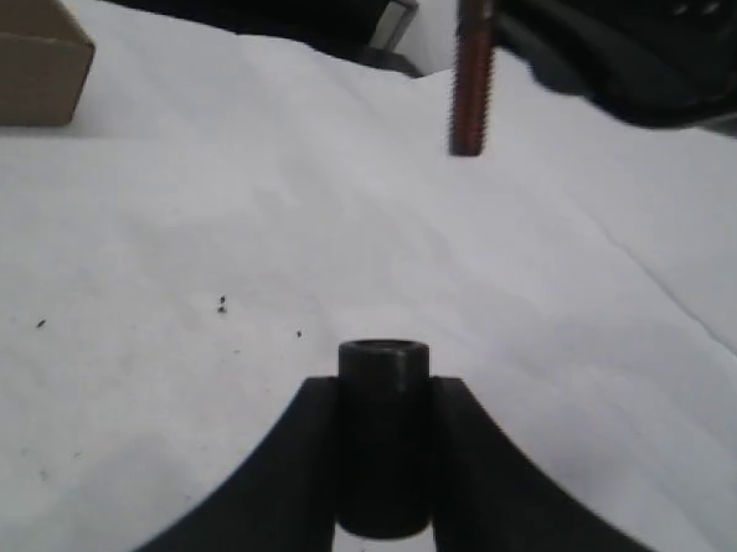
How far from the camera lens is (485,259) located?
49.1cm

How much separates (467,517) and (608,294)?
1.759 feet

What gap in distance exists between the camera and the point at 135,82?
1.341 feet

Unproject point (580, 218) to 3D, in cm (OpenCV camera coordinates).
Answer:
(24.1, -6.5, 69.5)

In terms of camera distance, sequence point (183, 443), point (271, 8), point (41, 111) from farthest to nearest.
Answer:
point (271, 8) > point (41, 111) > point (183, 443)

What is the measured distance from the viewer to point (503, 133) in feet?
2.499

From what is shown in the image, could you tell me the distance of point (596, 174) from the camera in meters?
0.727

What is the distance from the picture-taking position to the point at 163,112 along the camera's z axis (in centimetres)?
40.1

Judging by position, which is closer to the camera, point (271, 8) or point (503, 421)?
point (503, 421)

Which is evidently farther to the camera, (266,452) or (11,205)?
(11,205)

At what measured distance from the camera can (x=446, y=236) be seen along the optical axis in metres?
0.485

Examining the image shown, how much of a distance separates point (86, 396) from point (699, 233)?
64.9cm

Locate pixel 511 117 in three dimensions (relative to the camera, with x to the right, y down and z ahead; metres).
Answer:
(0.183, -0.203, 0.774)

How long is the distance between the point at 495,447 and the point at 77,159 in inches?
11.98

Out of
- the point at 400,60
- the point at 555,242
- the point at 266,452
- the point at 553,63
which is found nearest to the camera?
the point at 266,452

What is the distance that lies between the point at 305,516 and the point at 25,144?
30.4 cm

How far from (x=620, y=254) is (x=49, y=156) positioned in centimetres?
56.9

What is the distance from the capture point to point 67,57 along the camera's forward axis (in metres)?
0.305

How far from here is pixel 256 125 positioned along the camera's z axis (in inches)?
17.82

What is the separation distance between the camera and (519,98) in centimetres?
76.6

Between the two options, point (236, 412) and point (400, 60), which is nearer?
point (236, 412)

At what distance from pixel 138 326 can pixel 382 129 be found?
14.37 inches

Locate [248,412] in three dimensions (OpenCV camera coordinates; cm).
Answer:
(-5.2, 5.9, 26.8)
